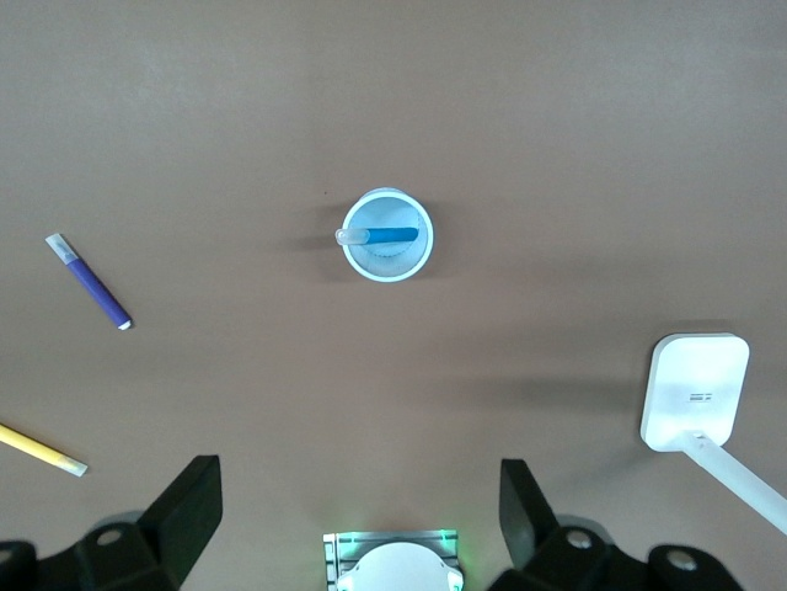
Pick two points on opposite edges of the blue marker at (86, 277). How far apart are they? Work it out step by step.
Real size ≈ 13.4 cm
Endpoints: (51, 235), (128, 327)
Size in the image = √((128 - 51)² + (327 - 235)²) = 120 px
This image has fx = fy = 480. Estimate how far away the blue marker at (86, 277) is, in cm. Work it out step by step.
Distance = focal length × real size / size in the image = 480 × 13.4 / 120 = 53.6 cm
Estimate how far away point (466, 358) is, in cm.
61.5
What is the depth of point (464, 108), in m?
0.53
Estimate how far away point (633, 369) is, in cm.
62.8
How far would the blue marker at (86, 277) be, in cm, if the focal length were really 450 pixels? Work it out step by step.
Distance = focal length × real size / size in the image = 450 × 13.4 / 120 = 50.2 cm
